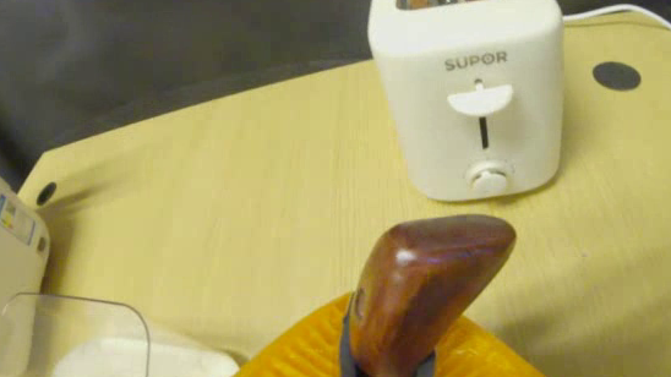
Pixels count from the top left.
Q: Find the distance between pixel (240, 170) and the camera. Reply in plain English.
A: Pixel (240, 170) appears at a camera distance of 0.427 m.
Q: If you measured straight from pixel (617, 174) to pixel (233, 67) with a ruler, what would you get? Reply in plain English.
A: A straight line from pixel (617, 174) to pixel (233, 67) would be 0.606 m long.
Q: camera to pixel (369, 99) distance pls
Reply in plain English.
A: The distance between the lens and pixel (369, 99) is 0.431 m.
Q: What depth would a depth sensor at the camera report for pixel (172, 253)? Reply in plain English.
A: Pixel (172, 253) sits 0.378 m from the camera.
